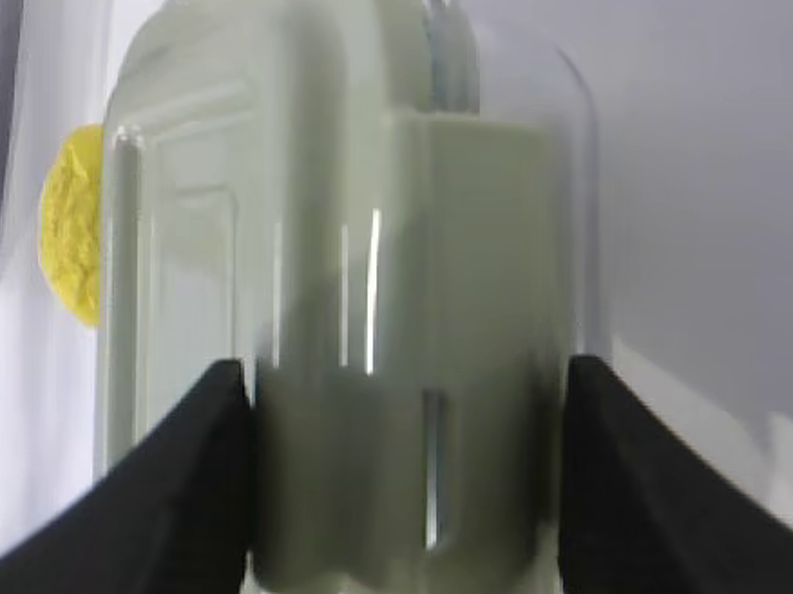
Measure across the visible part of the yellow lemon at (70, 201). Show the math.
Actual span ≈ 5.5 cm
Edge pixels: (68, 306), (72, 132)
Span in pixels = sqrt((72 - 68)^2 + (306 - 132)^2) = 174 px
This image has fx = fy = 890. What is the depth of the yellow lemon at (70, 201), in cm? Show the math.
Depth = focal length * actual span / span in pixels = 890 * 5.5 / 174 = 28.1 cm
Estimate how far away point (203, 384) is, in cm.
10.6
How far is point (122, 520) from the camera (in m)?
0.08
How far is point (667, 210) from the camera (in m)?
0.14
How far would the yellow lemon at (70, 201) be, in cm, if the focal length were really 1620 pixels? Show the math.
Depth = focal length * actual span / span in pixels = 1620 * 5.5 / 174 = 51.2 cm
